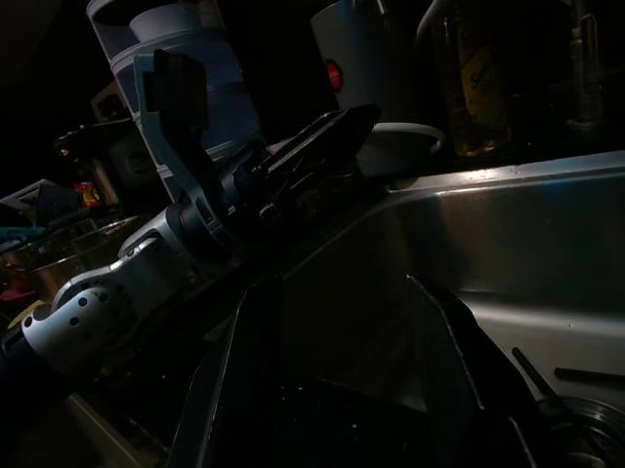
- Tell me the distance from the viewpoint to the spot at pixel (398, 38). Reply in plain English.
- The spot at pixel (398, 38) is at a depth of 518 millimetres.
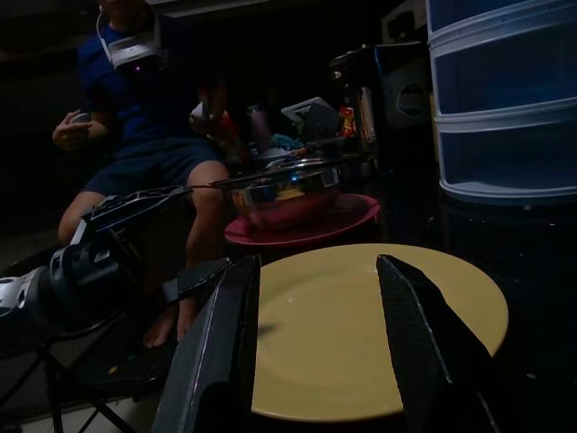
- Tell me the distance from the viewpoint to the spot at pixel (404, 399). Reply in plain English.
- The spot at pixel (404, 399) is at a depth of 86 millimetres.
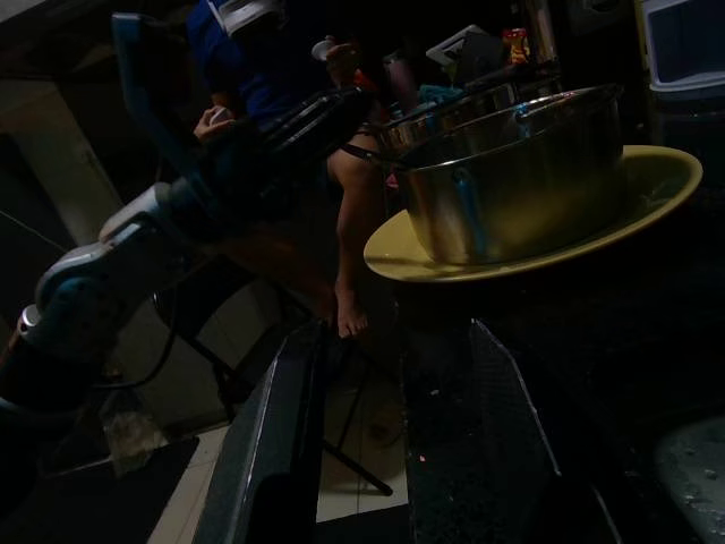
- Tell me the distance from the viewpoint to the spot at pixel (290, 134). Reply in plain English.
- The spot at pixel (290, 134) is at a depth of 278 millimetres.
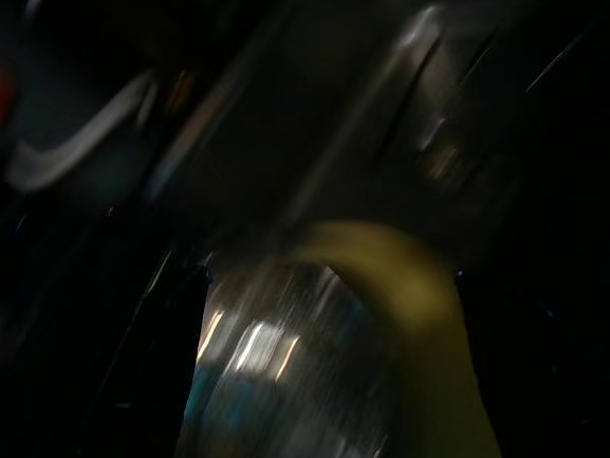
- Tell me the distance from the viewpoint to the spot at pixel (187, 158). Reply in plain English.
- The spot at pixel (187, 158) is at a depth of 504 millimetres.
